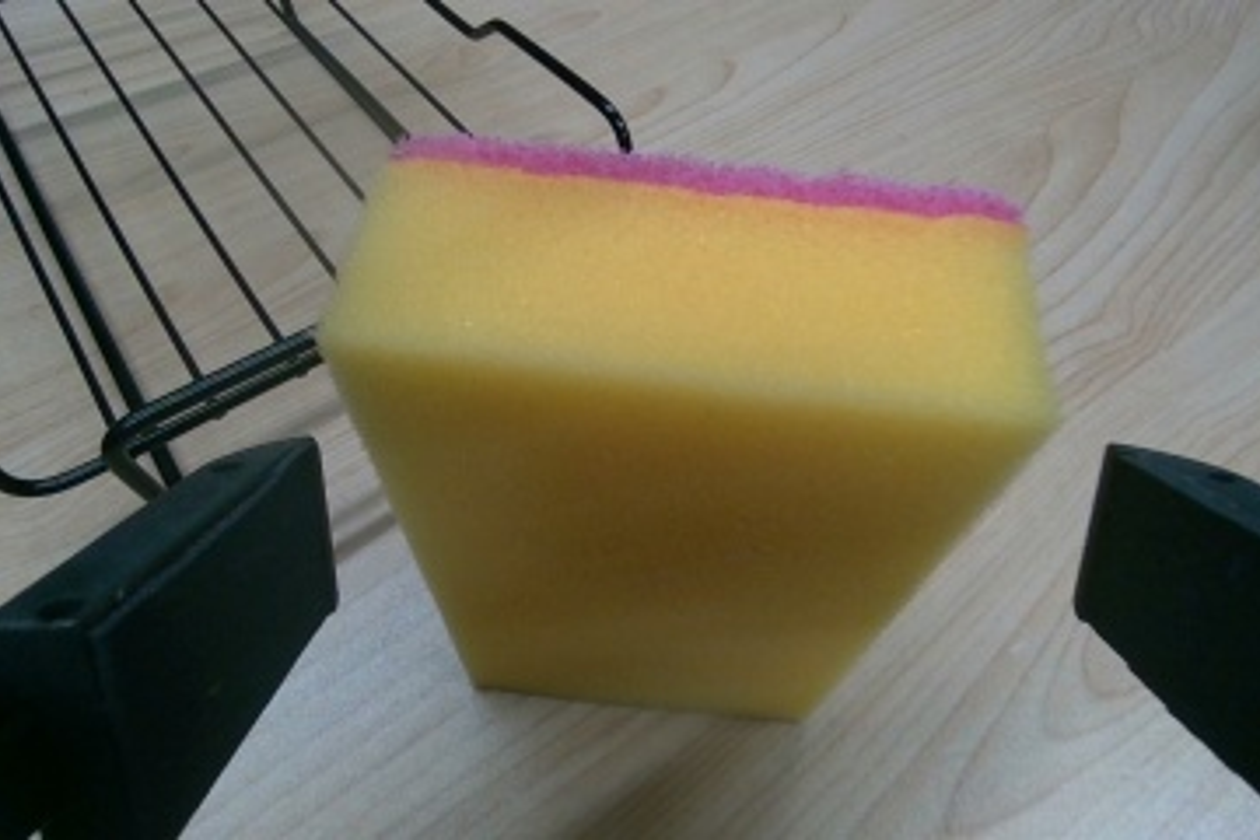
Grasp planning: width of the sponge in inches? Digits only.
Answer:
2.6
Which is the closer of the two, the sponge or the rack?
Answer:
sponge
